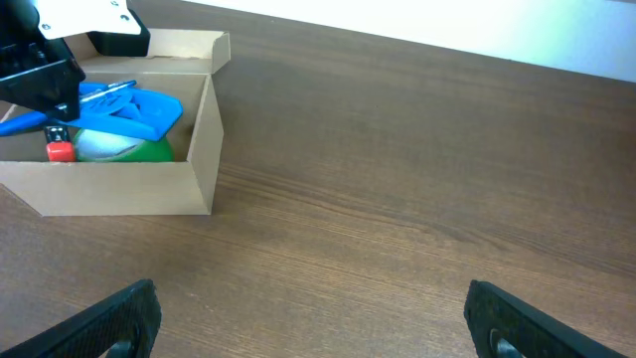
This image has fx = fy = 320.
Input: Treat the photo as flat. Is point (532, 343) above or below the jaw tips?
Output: below
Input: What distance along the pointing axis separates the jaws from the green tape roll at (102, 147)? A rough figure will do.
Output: 25 cm
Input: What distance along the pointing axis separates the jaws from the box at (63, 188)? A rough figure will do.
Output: 21 cm
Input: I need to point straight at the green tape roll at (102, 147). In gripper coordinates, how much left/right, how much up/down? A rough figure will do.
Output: 23 cm left, 4 cm down
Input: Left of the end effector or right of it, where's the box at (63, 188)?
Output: left
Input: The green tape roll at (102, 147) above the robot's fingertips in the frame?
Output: yes
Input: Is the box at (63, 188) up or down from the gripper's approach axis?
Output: down
